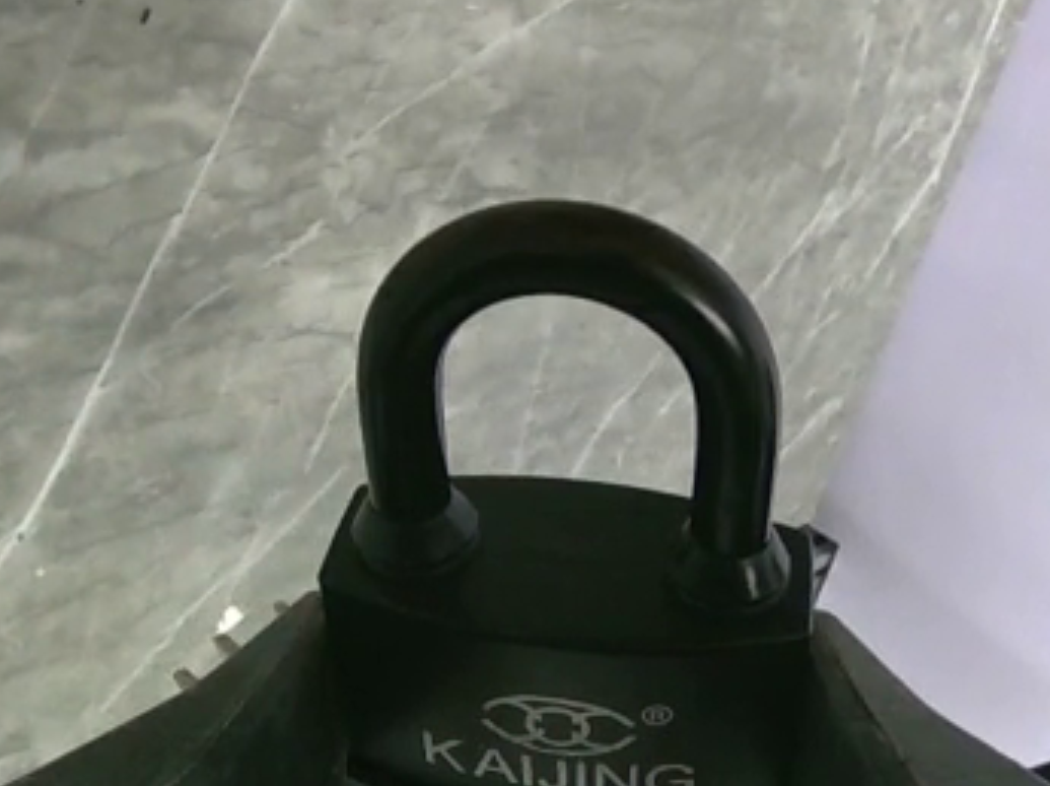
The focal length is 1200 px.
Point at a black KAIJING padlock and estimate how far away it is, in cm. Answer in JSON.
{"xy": [567, 653], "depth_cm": 12.2}
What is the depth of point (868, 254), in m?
0.582
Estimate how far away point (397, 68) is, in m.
0.292
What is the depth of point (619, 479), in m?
0.494
